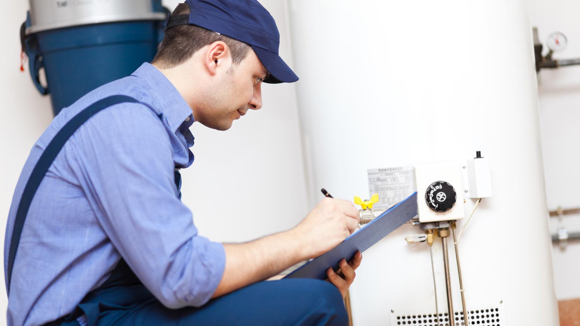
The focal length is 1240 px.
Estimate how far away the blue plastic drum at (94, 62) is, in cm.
262.7
